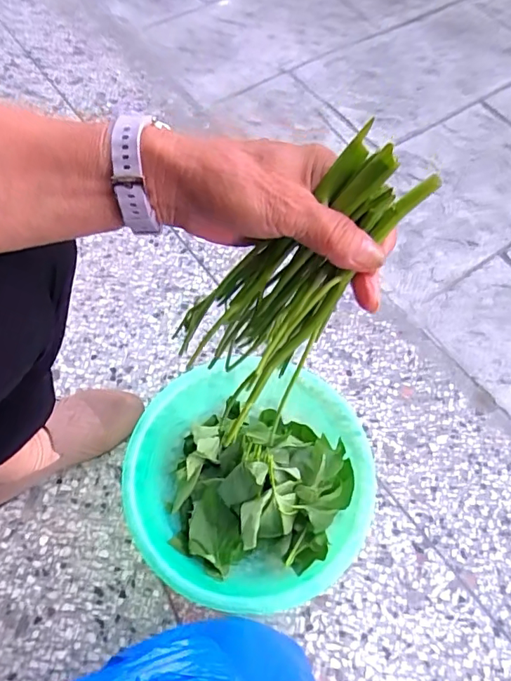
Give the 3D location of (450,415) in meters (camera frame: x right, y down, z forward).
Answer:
(0.282, 0.109, 0.706)

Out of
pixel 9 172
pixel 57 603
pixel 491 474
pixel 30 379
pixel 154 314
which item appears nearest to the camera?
pixel 9 172

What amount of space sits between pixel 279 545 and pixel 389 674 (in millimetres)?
188

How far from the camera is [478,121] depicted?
968 mm

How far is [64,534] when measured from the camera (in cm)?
61.7

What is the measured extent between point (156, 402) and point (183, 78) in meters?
0.753

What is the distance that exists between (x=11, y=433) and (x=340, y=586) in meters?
0.425

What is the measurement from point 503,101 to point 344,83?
1.094ft

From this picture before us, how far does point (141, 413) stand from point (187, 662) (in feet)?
1.252

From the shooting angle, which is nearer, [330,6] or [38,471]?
[38,471]

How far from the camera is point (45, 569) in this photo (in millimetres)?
599

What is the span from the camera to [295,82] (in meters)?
0.960

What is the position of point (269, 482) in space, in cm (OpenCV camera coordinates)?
(1.7, 17.2, 59.0)

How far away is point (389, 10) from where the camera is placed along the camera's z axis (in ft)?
3.487

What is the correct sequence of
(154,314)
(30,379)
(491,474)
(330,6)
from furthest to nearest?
(330,6) → (154,314) → (491,474) → (30,379)

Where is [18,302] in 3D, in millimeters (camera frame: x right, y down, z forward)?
(-177, -28, 366)

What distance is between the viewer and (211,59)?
1.032m

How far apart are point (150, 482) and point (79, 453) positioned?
0.099 metres

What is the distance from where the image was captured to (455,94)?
1.003 meters

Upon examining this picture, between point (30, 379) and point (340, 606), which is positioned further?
point (340, 606)

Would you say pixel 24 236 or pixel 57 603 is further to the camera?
pixel 57 603

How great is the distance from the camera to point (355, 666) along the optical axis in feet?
1.864

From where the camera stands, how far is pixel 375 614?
59.2 cm
